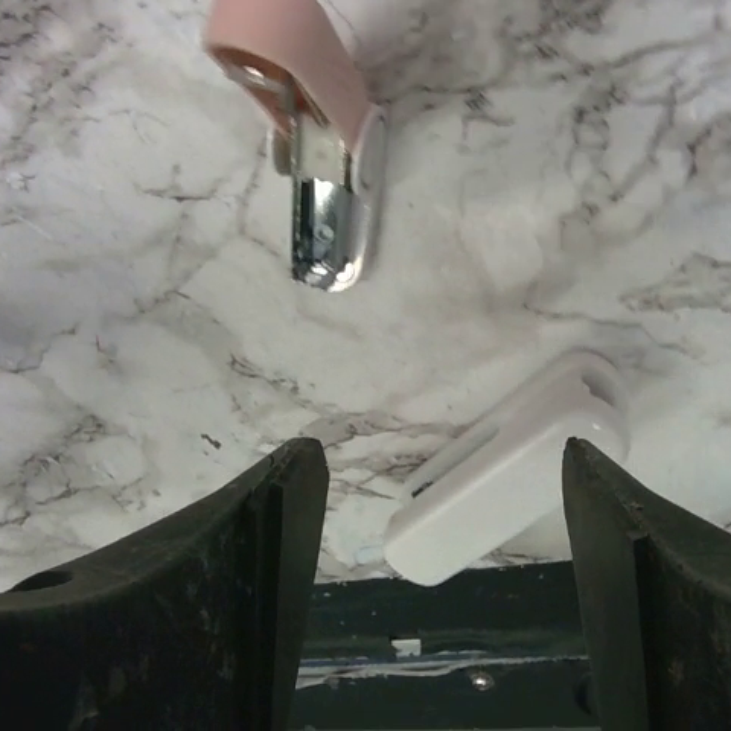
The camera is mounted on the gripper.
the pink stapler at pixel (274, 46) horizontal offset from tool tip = 32 millimeters left
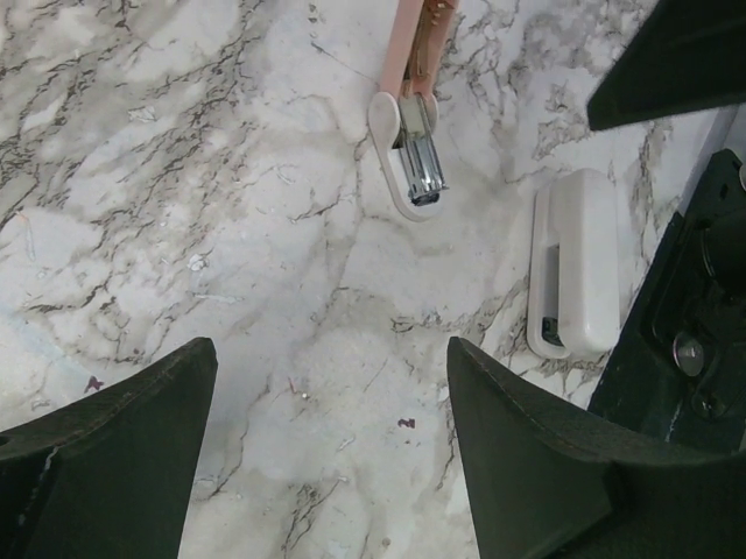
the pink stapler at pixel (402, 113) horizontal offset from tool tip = 32 millimeters right
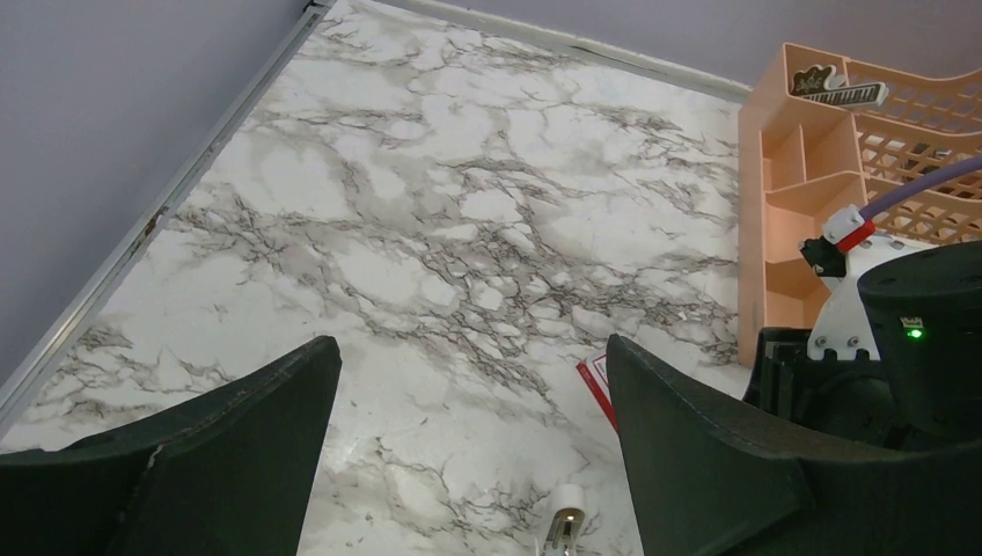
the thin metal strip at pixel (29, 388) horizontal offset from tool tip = 335 millimeters left
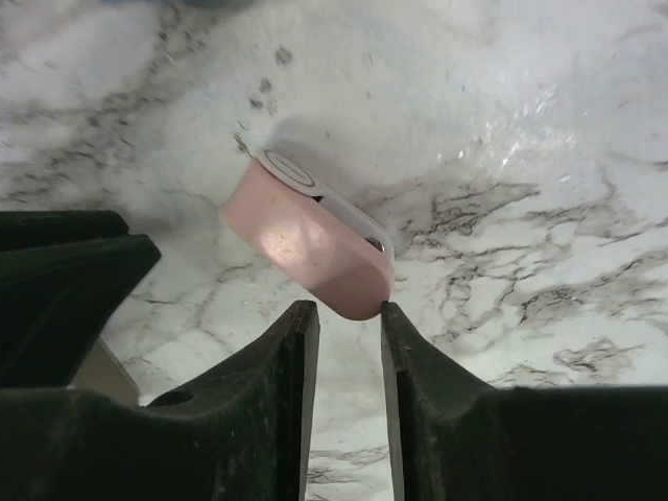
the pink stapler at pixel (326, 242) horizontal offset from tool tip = 7 millimeters left
